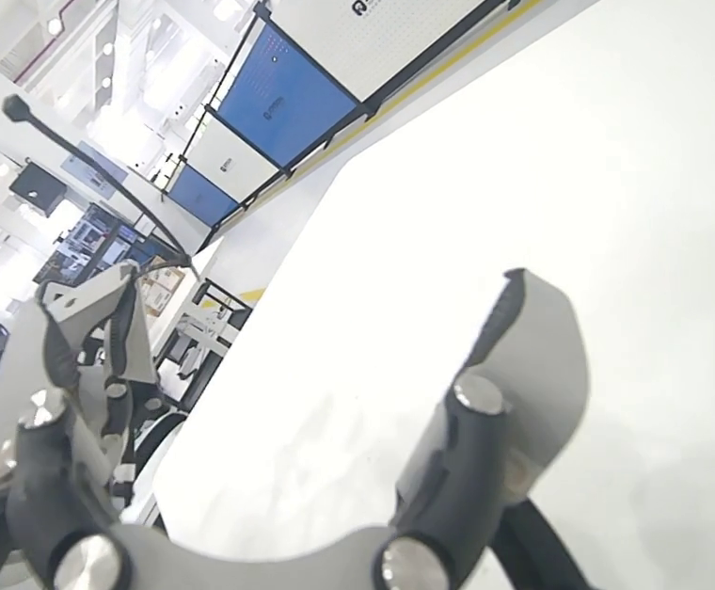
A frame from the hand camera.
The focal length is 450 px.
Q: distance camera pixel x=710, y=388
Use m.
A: 0.186 m, roughly.
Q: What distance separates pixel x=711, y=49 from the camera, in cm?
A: Roughly 28.0 cm.
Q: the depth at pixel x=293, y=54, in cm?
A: Approximately 281.1 cm.
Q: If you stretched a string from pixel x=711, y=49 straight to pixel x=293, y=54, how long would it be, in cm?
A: Somewhere around 301.9 cm.
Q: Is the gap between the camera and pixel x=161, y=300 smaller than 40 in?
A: no
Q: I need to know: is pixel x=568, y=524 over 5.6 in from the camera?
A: yes
